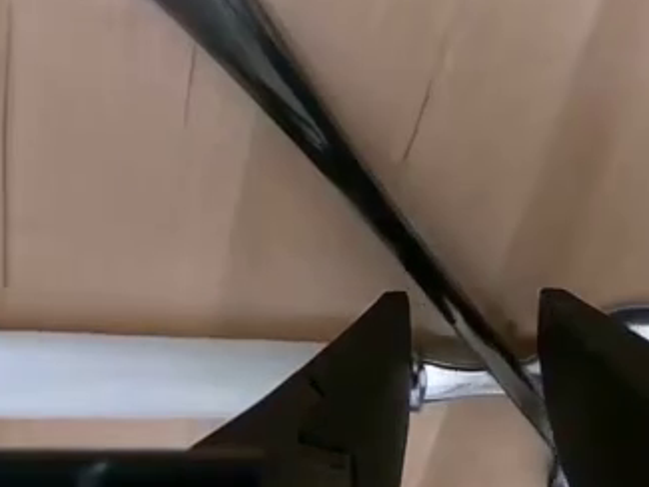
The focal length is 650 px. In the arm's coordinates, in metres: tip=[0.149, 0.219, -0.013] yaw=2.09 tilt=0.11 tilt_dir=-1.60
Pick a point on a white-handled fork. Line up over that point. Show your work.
White-handled fork: at (128, 374)
Where the gripper would land: (482, 311)
Gap right in the picture ≈ -0.061 m
Gap up in the picture ≈ -0.011 m
Picture right, in the arm's axes = (cos(yaw), sin(yaw)) = (cos(2.09), sin(2.09)) = (-0.496, 0.868)
Picture up, in the arm's axes = (-sin(yaw), cos(yaw)) = (-0.868, -0.496)
Move = gap right * picture right + gap up * picture up = -0.061 * (-0.496, 0.868) + (-0.011) * (-0.868, -0.496) = (0.040, -0.047) m
New position = tip + move = (0.149, 0.219) + (0.040, -0.047) = (0.189, 0.172) m
Distance to move = sqrt(0.040^2 + (-0.047)^2) = 0.062 m
Lined up to begin with (within 0.02 m)? 0.062 >= 0.02, so no
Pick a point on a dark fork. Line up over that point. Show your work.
Dark fork: at (228, 20)
Where the gripper would land: (482, 311)
Gap right in the picture ≈ -0.039 m
Gap up in the picture ≈ 0.047 m
Picture right, in the arm's axes = (cos(yaw), sin(yaw)) = (cos(2.09), sin(2.09)) = (-0.496, 0.868)
Picture up, in the arm's axes = (-sin(yaw), cos(yaw)) = (-0.868, -0.496)
Move = gap right * picture right + gap up * picture up = -0.039 * (-0.496, 0.868) + 0.047 * (-0.868, -0.496) = (-0.021, -0.057) m
New position = tip + move = (0.149, 0.219) + (-0.021, -0.057) = (0.128, 0.162) m
Distance to move = sqrt((-0.021)^2 + (-0.057)^2) = 0.061 m
Lined up to begin with (within 0.02 m)? 0.061 >= 0.02, so no
